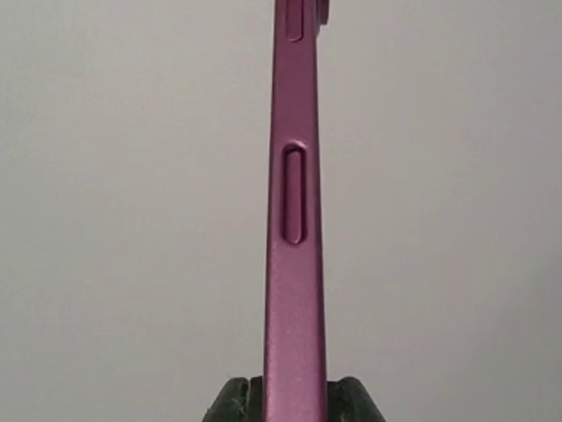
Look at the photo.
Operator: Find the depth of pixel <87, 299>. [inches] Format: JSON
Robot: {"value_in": 20.5}
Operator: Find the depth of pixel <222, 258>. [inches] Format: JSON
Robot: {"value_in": 19.4}
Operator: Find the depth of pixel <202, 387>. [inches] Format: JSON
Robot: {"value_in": 19.6}
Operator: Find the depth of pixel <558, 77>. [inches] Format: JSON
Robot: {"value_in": 16.8}
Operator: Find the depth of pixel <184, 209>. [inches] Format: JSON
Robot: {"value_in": 19.7}
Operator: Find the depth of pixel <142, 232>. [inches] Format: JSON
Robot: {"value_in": 20.0}
